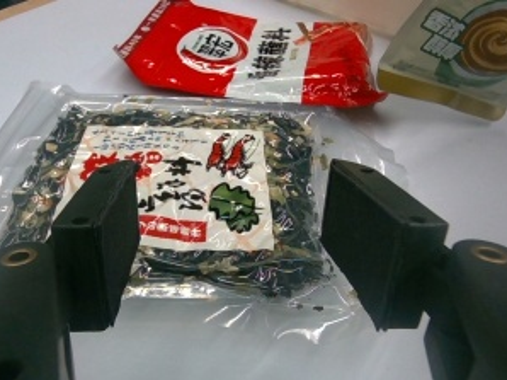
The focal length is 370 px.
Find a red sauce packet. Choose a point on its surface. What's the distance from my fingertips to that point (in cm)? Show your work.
Where the fingertips would meet: pixel (225, 188), depth ≈ 10.8 cm
Red sauce packet: pixel (198, 50), depth ≈ 33.0 cm
Ahead = object depth − fingertip depth = 33.0 − 10.8 = 22.2 cm
Right of the fingertips ≈ -1.5 cm
Down from the fingertips ≈ -13.4 cm
Distance = √(ahead² + right² + down²) = √(22.2² + (-1.5)² + (-13.4)²) = 26.0 cm
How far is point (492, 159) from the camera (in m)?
0.25
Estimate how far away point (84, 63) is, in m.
0.33
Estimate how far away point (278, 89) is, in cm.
28.1
